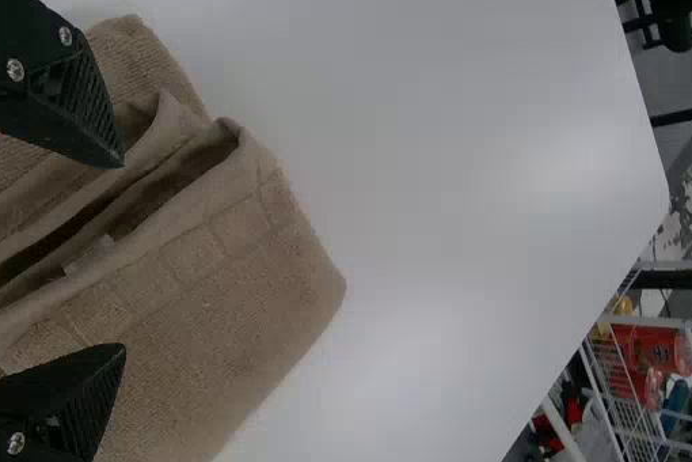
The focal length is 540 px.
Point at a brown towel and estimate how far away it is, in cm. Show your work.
Location: (216, 283)
Edge pixels: (91, 220), (260, 400)
Size in pixels = sqrt((260 - 91)^2 + (400 - 220)^2) = 247 px
True size ≈ 15.0 cm
Depth = focal length * true size / size in pixels = 540 * 15.0 / 247 = 32.8 cm
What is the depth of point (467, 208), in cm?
48.7
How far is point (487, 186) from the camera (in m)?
0.51
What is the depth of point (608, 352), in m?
1.43
